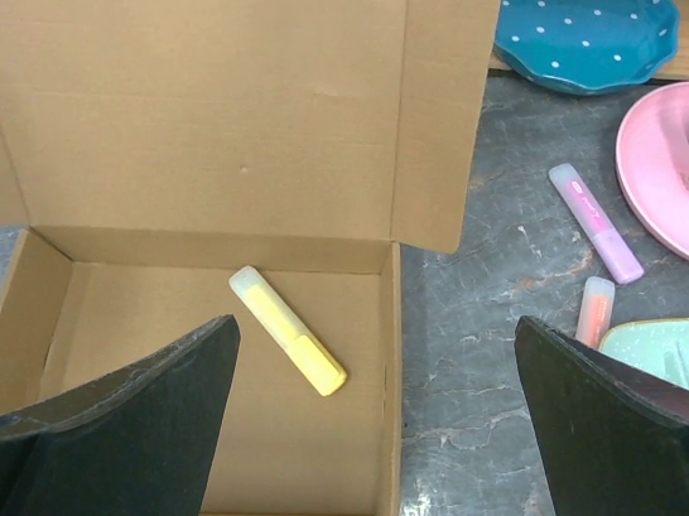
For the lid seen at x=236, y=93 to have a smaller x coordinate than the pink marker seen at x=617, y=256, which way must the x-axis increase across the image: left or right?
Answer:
Right.
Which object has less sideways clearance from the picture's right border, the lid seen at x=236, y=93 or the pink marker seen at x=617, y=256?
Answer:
The pink marker.
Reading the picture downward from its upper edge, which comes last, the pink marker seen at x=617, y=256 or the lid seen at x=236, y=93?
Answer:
The pink marker.
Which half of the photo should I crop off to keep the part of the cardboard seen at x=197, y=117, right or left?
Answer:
Right.
